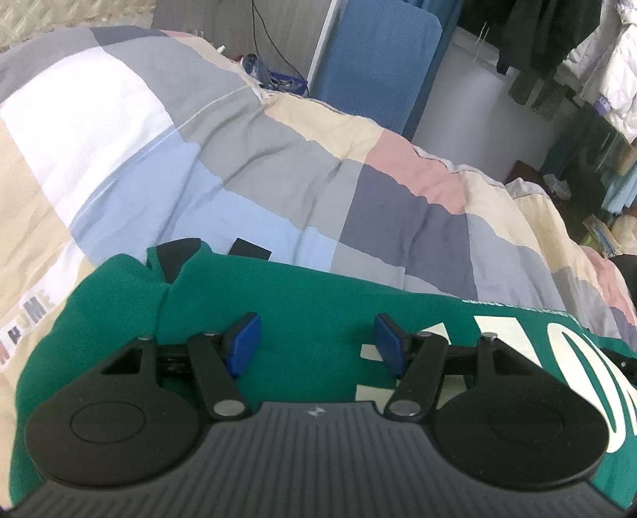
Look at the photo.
how far the spot at [189, 77] from the patchwork duvet at pixel [247, 159]
16.5cm

Estimate how far from the lens the patchwork duvet at pixel [247, 159] is.
35.0cm

Find the distance between the blue padded panel at pixel [374, 60] and the camera.
94.2cm

Camera distance of the spot at [403, 351]?
10.5cm

